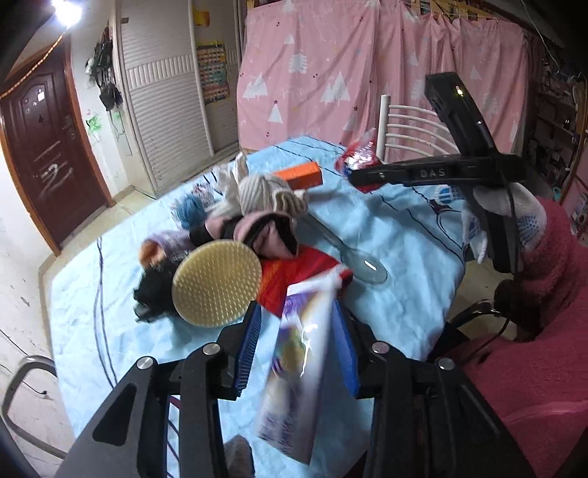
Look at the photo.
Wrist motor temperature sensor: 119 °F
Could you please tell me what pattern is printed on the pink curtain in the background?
The pink curtain has a pattern of white, tree-like triangular shapes.
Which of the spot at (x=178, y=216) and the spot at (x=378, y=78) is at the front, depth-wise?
The spot at (x=178, y=216).
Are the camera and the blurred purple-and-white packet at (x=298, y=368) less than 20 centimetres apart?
Yes.
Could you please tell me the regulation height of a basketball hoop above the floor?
10 feet (about 3.05 metres)
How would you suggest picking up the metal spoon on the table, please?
Grip it gently by its long handle and lift it slowly so it doesn't catch on the nearby fabric.
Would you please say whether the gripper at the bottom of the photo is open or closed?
It is open.
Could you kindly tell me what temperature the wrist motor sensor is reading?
The wrist motor sensor is reading 119 °F.
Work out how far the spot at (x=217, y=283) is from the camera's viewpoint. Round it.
Around 17 centimetres.
